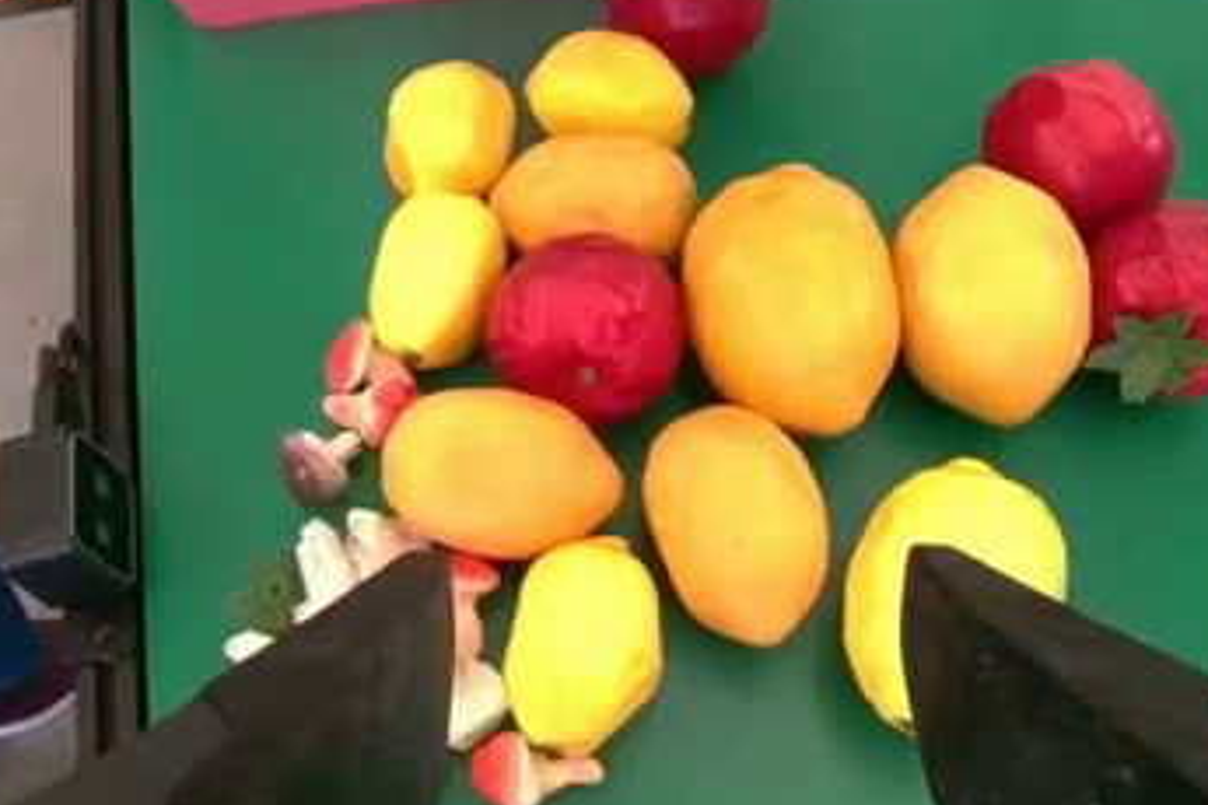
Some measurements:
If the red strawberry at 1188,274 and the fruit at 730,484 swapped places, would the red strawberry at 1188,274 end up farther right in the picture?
No.
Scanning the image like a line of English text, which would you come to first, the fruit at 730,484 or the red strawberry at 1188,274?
The fruit.
